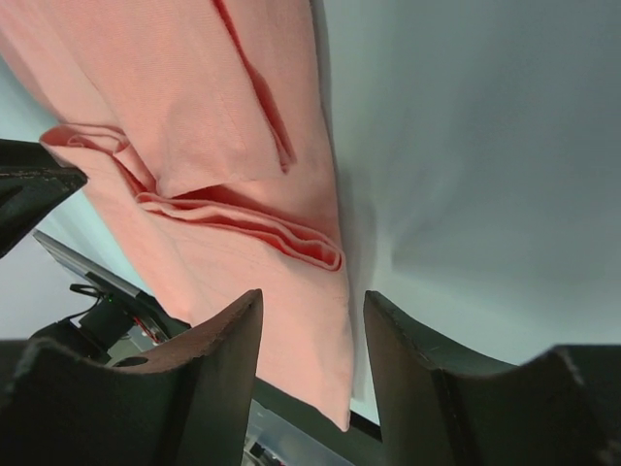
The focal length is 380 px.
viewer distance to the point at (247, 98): 12.9 cm
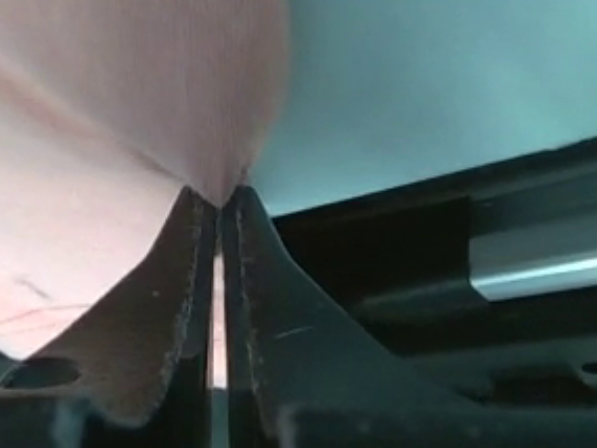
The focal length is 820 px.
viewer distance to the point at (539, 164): 16.2 cm
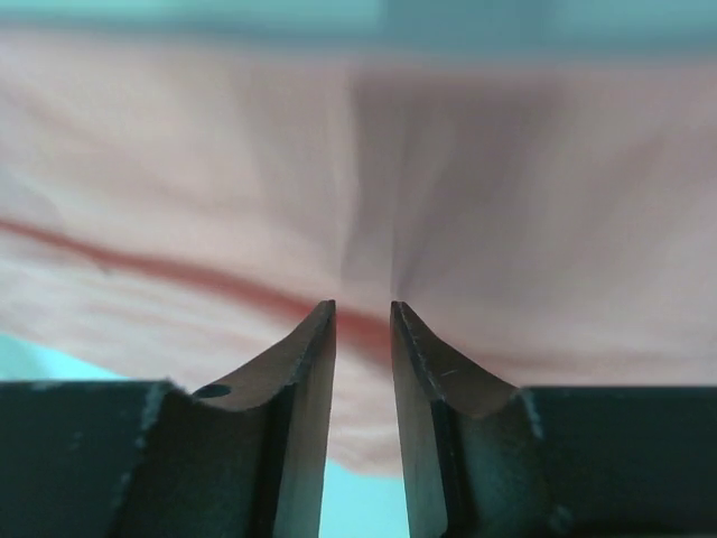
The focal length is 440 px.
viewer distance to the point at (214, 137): 17.0 cm
